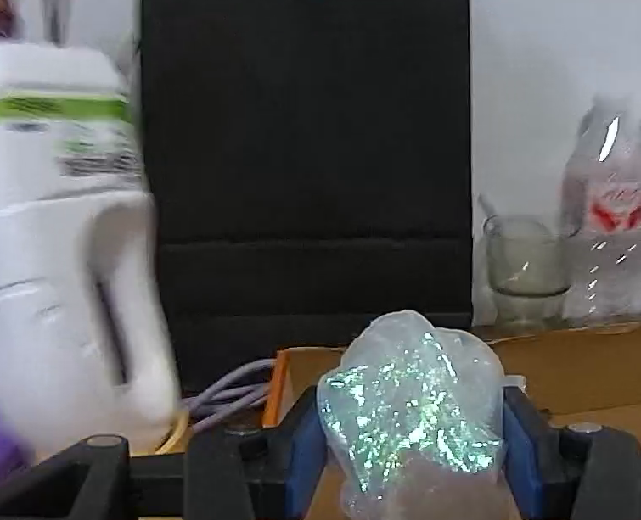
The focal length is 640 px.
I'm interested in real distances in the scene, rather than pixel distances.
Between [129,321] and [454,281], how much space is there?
24.5cm

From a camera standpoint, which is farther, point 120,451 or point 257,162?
point 257,162

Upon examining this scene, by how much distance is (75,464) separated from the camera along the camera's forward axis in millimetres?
92

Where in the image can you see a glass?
[525,262]

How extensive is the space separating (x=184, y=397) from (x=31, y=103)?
0.957ft

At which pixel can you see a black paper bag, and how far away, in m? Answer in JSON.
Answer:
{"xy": [304, 170], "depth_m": 0.466}

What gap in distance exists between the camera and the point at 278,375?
401 millimetres

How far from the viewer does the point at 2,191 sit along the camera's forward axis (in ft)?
0.91

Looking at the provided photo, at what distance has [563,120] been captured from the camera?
542 mm

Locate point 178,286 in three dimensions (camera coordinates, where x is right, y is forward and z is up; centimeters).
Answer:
(-11.4, 50.2, -2.1)

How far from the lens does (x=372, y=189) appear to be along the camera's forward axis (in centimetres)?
46.4

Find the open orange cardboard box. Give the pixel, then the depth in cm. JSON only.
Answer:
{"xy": [598, 377], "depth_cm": 43.2}

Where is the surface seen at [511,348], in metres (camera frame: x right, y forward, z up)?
(0.132, 0.427, -0.062)

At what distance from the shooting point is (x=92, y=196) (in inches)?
12.73

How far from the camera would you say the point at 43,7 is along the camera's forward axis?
0.41m

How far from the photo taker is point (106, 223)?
0.34 metres

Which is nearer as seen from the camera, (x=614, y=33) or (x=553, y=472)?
(x=553, y=472)

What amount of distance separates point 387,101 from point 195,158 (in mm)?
149

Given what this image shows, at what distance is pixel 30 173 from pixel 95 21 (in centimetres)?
31.2
